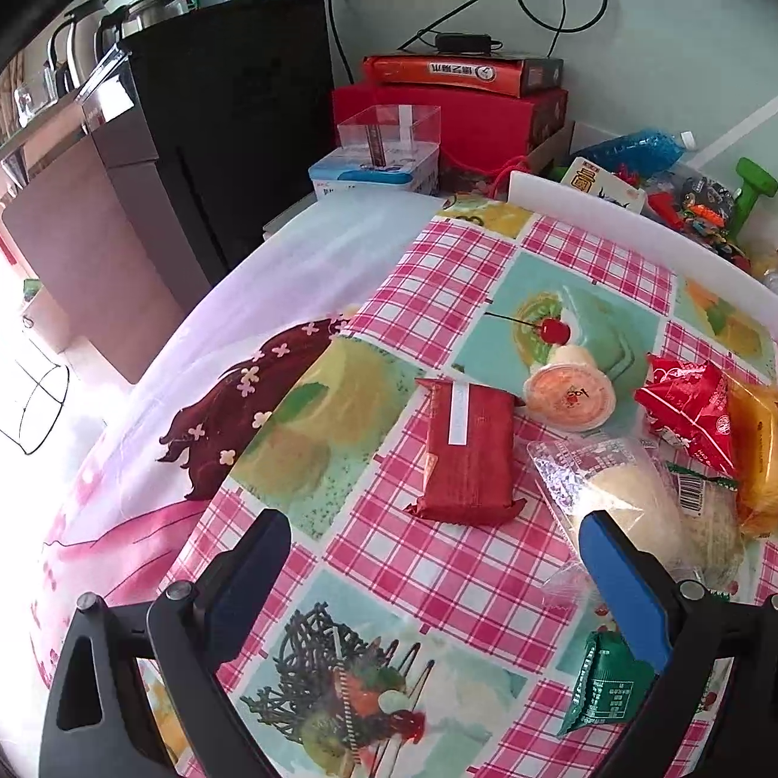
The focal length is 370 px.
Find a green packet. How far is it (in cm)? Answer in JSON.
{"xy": [605, 689], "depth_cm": 11.1}
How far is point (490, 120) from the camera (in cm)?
34.0
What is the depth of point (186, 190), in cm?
32.5
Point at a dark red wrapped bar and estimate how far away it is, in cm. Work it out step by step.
Position in the image: (467, 455)
Edges: (463, 524), (475, 383)
Apparent size = sqrt((475 - 463)**2 + (524 - 383)**2) = 142 px
Real size ~ 6.9 cm
Depth = focal length * real size / apparent size = 370 * 6.9 / 142 = 18.0 cm
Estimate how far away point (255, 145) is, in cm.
36.3
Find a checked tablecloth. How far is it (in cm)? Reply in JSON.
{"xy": [452, 569], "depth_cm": 16.5}
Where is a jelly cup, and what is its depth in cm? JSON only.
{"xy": [570, 397], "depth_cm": 18.1}
